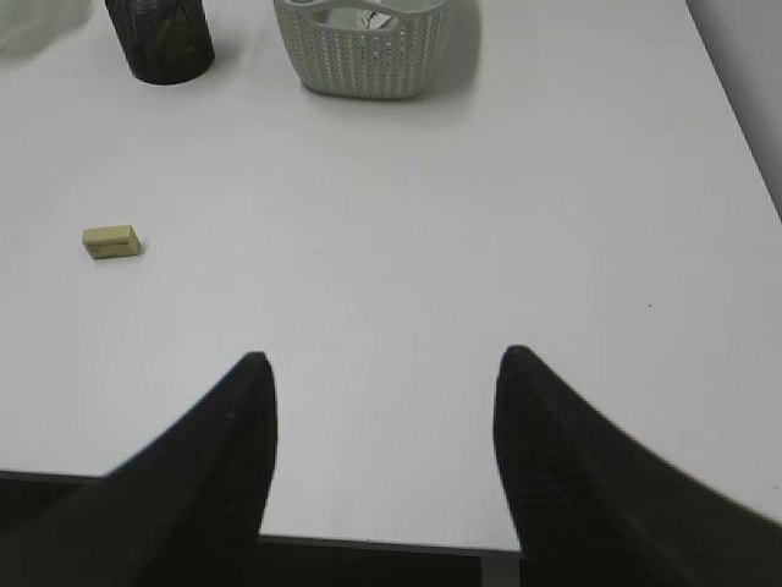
What depth would a depth sensor at the camera report for the eraser at (111, 240)? Estimated at 40.8 centimetres.
will need to grip the eraser at (111, 240), how wide is it Best guess: 2.3 centimetres.
